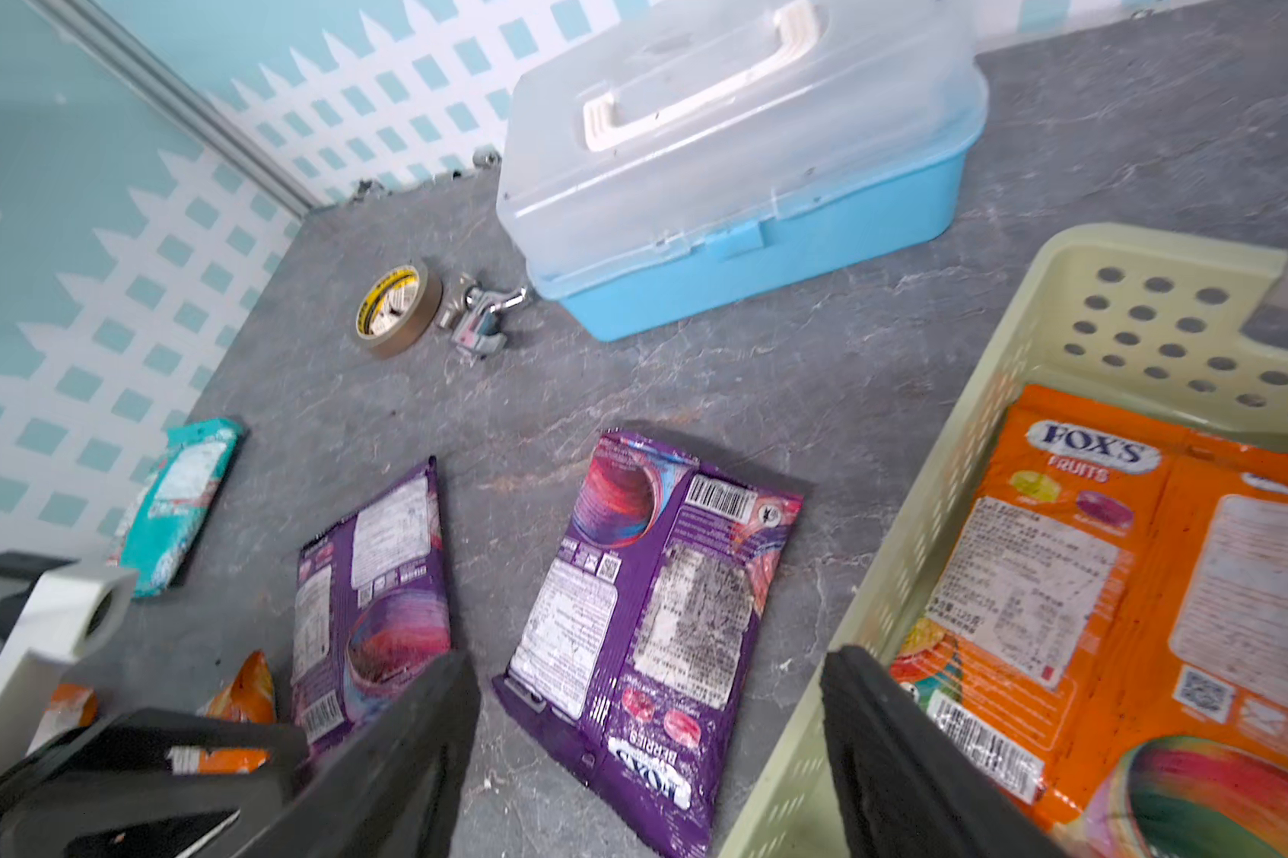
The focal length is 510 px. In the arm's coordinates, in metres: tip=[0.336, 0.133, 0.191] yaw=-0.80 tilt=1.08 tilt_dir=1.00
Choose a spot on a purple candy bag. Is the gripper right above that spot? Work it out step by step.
Purple candy bag: at (621, 680)
Spot straight below the gripper: (804, 728)
Gap right in the picture ≈ -0.084 m
Gap up in the picture ≈ 0.019 m
Picture right, in the arm's axes = (cos(yaw), sin(yaw)) = (cos(-0.80), sin(-0.80)) = (0.697, -0.717)
Picture up, in the arm's axes = (-sin(yaw), cos(yaw)) = (0.717, 0.697)
Move = gap right × picture right + gap up × picture up = -0.084 × (0.697, -0.717) + 0.019 × (0.717, 0.697) = (-0.045, 0.073) m
Target = tip + move = (0.336, 0.133) + (-0.045, 0.073) = (0.291, 0.206) m
Length of the move = √((-0.045)² + 0.073²) = 0.086 m
Lined up (within 0.02 m)? 0.086 ≥ 0.02, so no
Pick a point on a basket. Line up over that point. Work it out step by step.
Basket: at (1133, 303)
Spot straight below the gripper: (804, 728)
Gap right in the picture ≈ 0.158 m
Gap up in the picture ≈ 0.131 m
Picture right, in the arm's axes = (cos(yaw), sin(yaw)) = (cos(-0.80), sin(-0.80)) = (0.697, -0.717)
Picture up, in the arm's axes = (-sin(yaw), cos(yaw)) = (0.717, 0.697)
Move = gap right × picture right + gap up × picture up = 0.158 × (0.697, -0.717) + 0.131 × (0.717, 0.697) = (0.204, -0.022) m
Target = tip + move = (0.336, 0.133) + (0.204, -0.022) = (0.540, 0.111) m
Length of the move = √(0.204² + (-0.022)²) = 0.205 m
Lined up before the move (within 0.02 m)? 0.205 ≥ 0.02, so no
